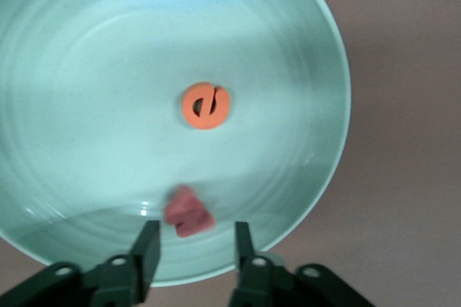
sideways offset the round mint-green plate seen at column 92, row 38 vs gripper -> left 5.1 centimetres
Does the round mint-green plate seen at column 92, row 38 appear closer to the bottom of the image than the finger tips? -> no
